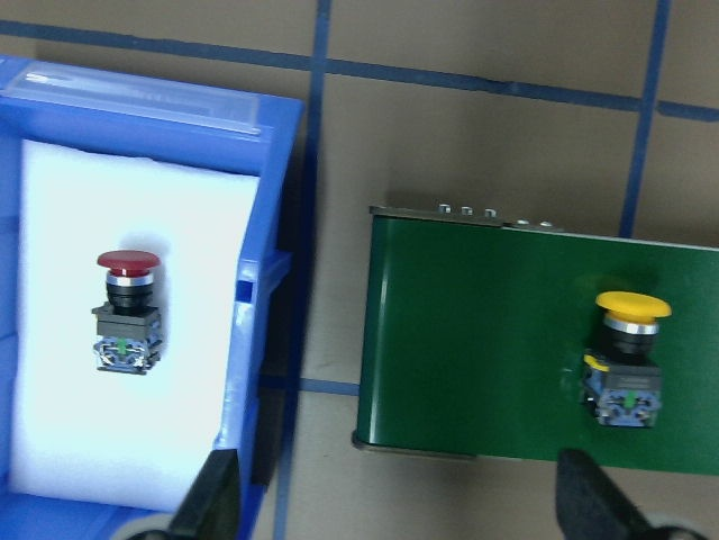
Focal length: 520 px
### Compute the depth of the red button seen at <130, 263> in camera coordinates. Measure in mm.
330 mm

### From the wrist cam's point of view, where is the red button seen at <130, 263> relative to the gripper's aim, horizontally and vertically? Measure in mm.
160 mm left, 43 mm up

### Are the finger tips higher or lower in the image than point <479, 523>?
higher

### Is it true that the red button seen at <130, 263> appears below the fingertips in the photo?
no

